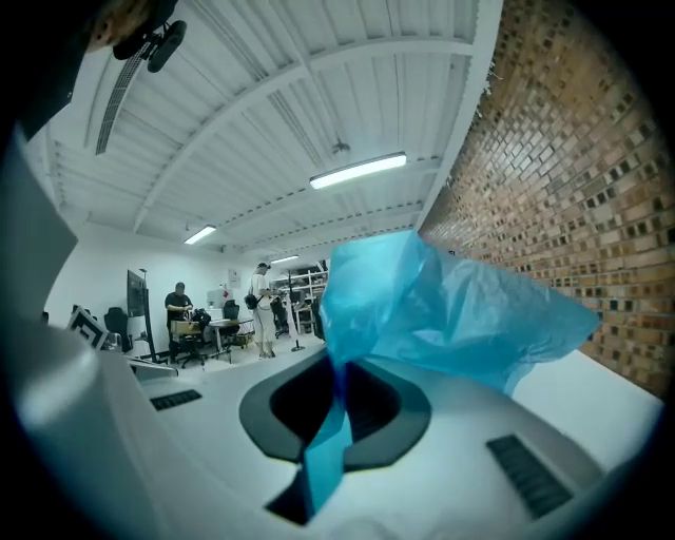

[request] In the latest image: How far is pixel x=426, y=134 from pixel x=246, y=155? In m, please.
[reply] 2.22
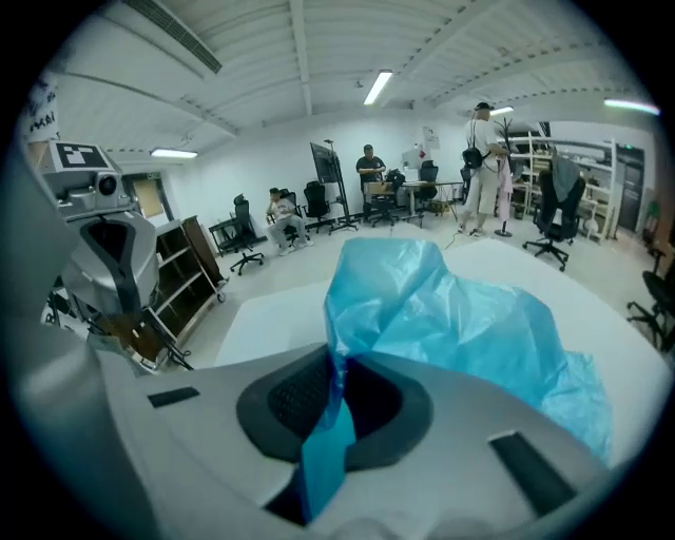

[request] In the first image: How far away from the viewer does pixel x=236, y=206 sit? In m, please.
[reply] 2.52
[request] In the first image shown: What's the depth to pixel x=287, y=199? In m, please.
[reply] 2.54
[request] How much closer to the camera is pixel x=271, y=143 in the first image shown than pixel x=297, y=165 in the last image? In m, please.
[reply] 1.80
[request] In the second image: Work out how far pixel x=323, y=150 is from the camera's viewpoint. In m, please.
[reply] 2.44
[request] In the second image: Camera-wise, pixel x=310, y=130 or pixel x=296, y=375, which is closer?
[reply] pixel x=296, y=375
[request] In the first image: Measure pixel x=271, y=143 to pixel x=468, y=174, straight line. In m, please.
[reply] 2.19
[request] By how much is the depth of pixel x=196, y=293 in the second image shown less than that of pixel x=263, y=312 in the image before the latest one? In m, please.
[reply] 1.06
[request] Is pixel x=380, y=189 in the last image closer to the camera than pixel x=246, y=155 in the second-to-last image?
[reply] No.
